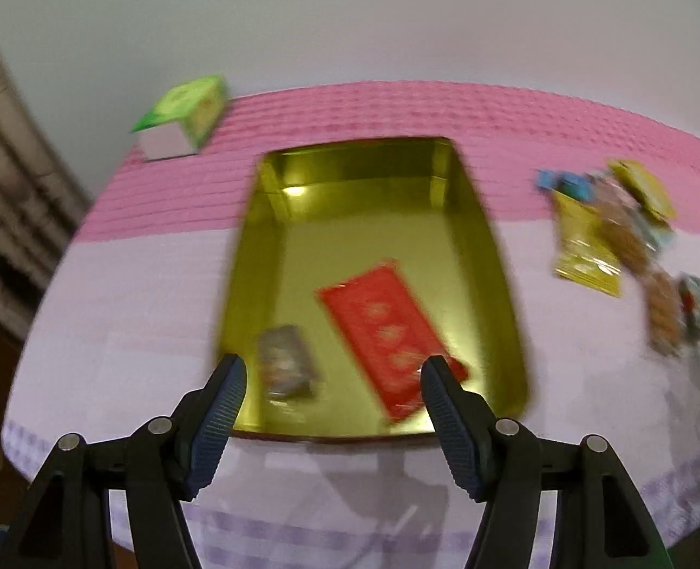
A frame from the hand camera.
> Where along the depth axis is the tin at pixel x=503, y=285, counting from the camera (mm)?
roughly 194 mm
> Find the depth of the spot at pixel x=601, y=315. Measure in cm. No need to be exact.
roughly 21 cm
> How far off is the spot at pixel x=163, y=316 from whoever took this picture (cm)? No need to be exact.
roughly 25 cm
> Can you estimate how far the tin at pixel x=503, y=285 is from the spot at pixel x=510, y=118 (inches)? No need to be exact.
roughly 12 in
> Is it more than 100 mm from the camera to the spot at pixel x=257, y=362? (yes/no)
yes
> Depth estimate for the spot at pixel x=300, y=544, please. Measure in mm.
roughly 155 mm
